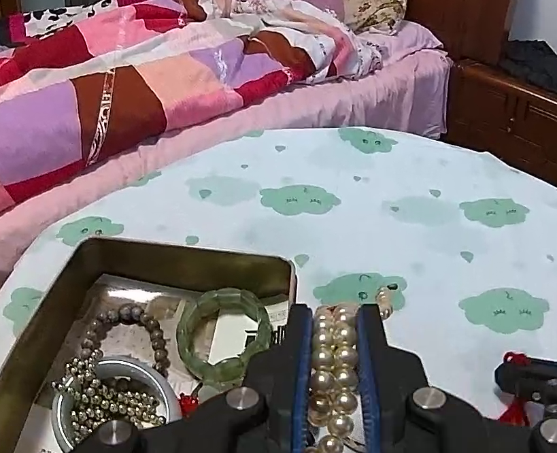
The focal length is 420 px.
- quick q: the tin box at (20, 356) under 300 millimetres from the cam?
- Yes.
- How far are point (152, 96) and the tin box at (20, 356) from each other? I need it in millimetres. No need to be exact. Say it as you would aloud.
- Seven hundred seven millimetres.
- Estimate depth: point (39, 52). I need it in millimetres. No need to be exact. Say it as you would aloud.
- Eight hundred forty millimetres.
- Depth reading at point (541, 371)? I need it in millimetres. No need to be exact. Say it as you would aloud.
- One hundred eighty-three millimetres.
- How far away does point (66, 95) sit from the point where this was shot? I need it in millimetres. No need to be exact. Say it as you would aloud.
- Seven hundred eight millimetres.
